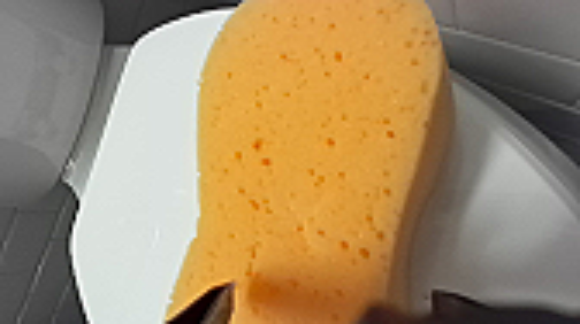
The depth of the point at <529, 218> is 0.128 meters.
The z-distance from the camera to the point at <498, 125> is 0.141 meters.
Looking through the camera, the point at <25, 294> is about 0.676 meters away.
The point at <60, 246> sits 0.682 meters from the camera.
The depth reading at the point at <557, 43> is 0.169 meters.
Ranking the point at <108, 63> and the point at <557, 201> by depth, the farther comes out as the point at <108, 63>.
